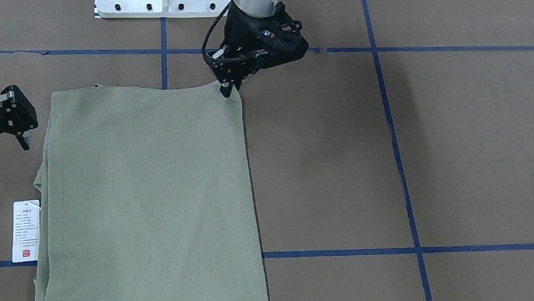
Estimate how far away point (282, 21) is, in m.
0.778
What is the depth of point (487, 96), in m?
0.991
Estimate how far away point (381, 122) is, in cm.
96.1
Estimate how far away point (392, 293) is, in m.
0.828
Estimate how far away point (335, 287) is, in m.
0.827
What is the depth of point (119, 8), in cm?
101.7
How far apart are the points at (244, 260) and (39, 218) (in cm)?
33.0
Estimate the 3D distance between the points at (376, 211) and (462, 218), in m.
0.144
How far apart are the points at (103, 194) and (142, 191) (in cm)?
6.3
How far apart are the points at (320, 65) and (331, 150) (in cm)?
18.3
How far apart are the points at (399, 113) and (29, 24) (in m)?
0.705
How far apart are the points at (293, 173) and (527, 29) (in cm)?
59.3
